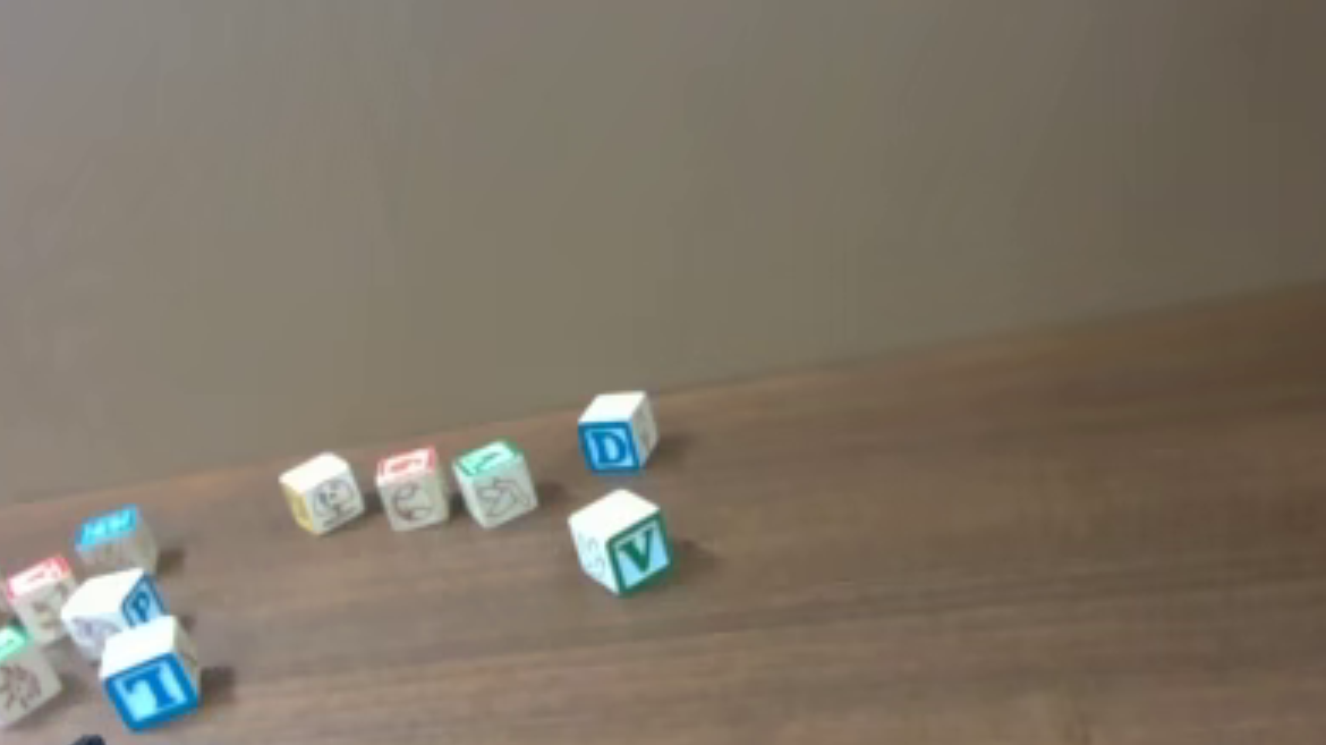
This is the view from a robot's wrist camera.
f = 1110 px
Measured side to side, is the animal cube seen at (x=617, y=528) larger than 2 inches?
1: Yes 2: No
2: No
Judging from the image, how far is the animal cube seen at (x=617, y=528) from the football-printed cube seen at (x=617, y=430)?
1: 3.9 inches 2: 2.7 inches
1: 3.9 inches
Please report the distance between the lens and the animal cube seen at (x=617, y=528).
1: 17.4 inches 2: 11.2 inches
1: 17.4 inches
